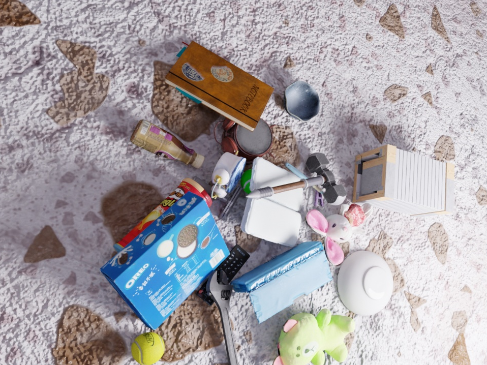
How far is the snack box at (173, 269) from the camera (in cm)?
97.5
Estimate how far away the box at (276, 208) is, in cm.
114.1
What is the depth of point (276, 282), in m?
1.086
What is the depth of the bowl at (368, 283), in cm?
126.6
